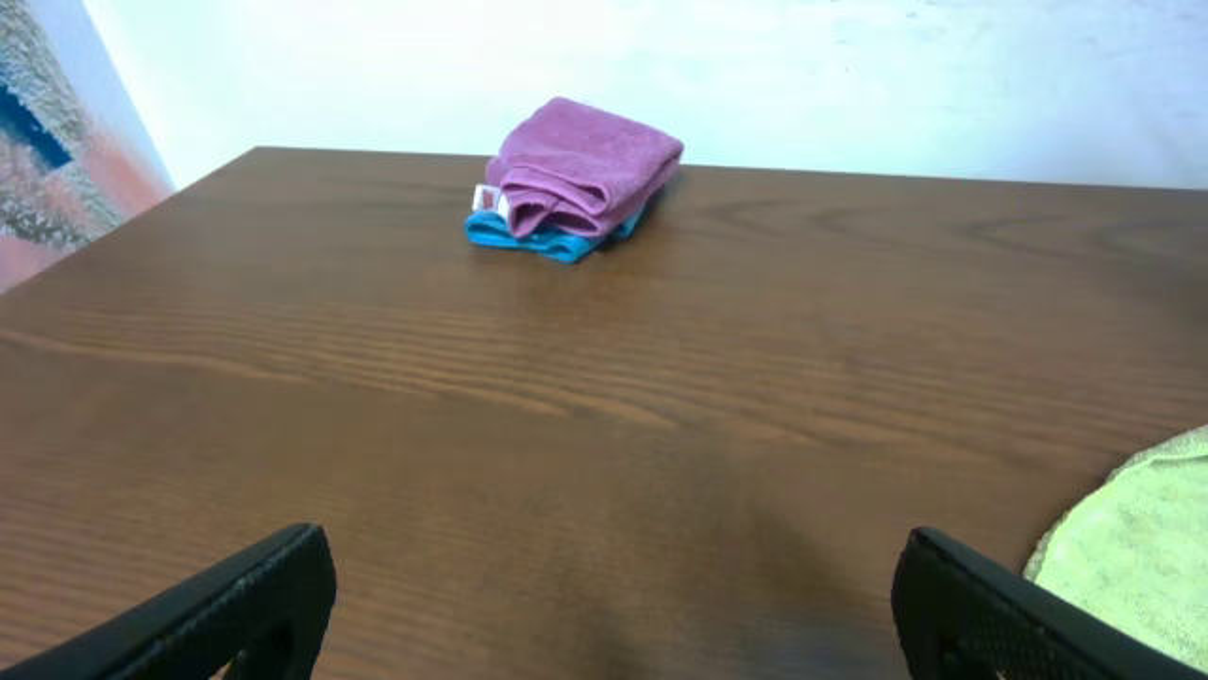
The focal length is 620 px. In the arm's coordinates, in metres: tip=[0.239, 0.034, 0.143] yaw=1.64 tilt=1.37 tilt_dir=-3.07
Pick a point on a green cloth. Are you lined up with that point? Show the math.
Green cloth: pixel (1142, 548)
Spot straight below the gripper: below the image
Gap right in the image ≈ 0.225 m
Gap up in the image ≈ 0.098 m
Image right, in the arm's axes = (cos(yaw), sin(yaw)) = (cos(1.64), sin(1.64)) = (-0.069, 0.998)
Image up, in the arm's axes = (-sin(yaw), cos(yaw)) = (-0.998, -0.069)
Move = gap right × image right + gap up × image up = 0.225 × (-0.069, 0.998) + 0.098 × (-0.998, -0.069) = (-0.113, 0.218) m
Target = tip + move = (0.239, 0.034) + (-0.113, 0.218) = (0.126, 0.252) m
Length of the move = √((-0.113)² + 0.218²) = 0.246 m
Lined up (within 0.02 m)? 0.246 ≥ 0.02, so no
